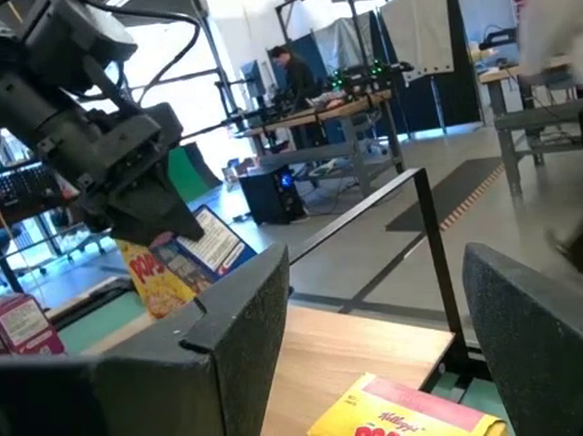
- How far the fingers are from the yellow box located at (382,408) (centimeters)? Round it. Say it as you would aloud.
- Eleven centimetres.
